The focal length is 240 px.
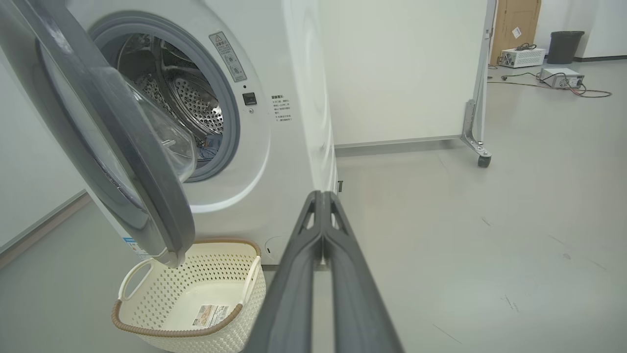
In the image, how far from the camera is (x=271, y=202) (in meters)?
0.550

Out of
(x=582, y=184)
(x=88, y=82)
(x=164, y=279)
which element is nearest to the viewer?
(x=88, y=82)

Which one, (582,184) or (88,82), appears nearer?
(88,82)

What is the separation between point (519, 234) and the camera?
26.70 inches

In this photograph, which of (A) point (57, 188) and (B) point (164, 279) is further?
(A) point (57, 188)

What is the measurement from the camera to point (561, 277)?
55.0cm

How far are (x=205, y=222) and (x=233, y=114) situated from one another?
29.0 cm

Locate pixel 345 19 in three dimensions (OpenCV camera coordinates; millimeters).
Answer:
(120, -661, 899)

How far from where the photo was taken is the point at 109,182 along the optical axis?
500mm

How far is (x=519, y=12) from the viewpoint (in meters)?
2.259

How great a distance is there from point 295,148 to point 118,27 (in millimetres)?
370

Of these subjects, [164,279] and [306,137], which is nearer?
[306,137]

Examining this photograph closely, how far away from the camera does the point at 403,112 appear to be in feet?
3.498

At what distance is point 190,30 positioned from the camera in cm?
39.2

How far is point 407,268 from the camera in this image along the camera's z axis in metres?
0.646

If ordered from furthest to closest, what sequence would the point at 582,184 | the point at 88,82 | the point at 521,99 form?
the point at 521,99 > the point at 582,184 > the point at 88,82

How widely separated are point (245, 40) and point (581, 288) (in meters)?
0.867

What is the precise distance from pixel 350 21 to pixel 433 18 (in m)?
0.304

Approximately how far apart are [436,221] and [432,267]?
0.631ft

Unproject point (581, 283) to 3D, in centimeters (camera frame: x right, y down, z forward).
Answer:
(62.5, 20.8, 52.6)

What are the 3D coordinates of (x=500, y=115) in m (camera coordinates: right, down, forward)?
(1.121, -0.473, 1.415)

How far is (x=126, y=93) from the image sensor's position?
22.9cm

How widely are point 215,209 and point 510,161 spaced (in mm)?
1161
